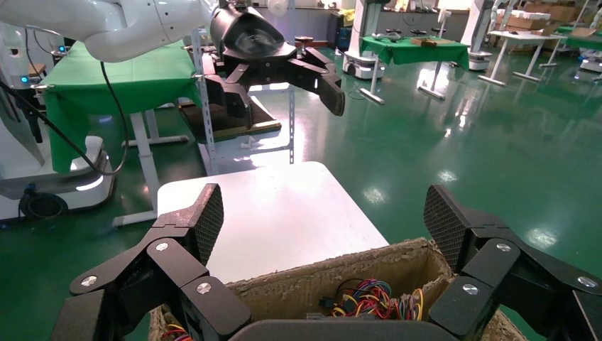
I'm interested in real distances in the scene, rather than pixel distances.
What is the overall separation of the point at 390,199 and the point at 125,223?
151.9 centimetres

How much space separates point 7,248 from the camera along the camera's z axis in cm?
144.7

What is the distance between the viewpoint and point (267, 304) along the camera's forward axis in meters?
0.403

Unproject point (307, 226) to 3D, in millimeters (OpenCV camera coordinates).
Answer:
(10, 135, 799)

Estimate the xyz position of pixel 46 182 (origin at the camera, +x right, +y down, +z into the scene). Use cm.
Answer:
(-126.4, 4.5, 151.0)

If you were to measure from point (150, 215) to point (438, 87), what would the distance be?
356.3 centimetres

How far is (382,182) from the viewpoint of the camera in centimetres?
210.7

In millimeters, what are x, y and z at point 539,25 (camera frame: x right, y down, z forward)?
(3805, -2388, 4927)

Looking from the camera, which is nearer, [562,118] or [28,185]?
[28,185]

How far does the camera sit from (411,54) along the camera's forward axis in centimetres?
304.5

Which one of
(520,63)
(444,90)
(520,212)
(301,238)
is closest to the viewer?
(301,238)

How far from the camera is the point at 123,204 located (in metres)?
1.727

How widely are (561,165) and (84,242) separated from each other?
3203 mm

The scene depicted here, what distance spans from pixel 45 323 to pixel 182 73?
1105mm

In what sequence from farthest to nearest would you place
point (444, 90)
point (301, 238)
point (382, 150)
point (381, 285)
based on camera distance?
point (444, 90) > point (382, 150) > point (301, 238) > point (381, 285)

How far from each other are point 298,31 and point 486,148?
341.2 centimetres

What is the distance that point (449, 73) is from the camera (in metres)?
4.365

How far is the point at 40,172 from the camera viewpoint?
1478 mm

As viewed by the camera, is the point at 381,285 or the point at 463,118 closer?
the point at 381,285

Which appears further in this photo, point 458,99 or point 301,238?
point 458,99

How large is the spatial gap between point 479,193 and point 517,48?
17.505 ft

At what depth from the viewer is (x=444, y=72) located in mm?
4397

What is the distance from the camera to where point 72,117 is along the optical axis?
4.108 feet
